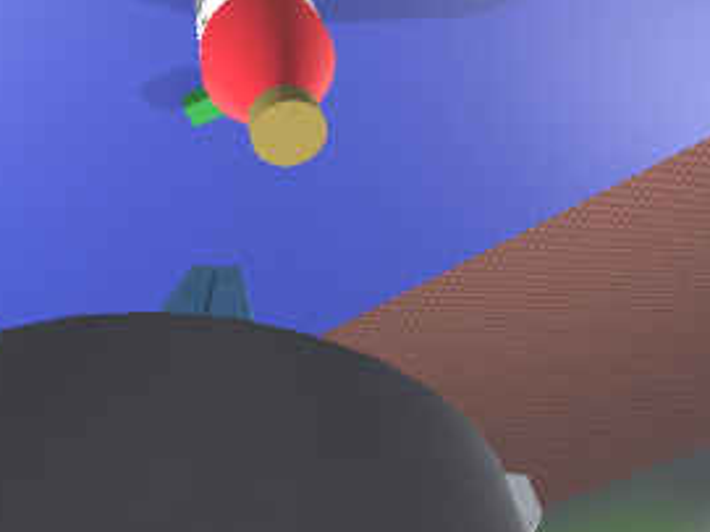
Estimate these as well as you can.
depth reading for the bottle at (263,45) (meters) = 0.212
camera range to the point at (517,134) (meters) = 0.489
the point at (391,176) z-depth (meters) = 0.487
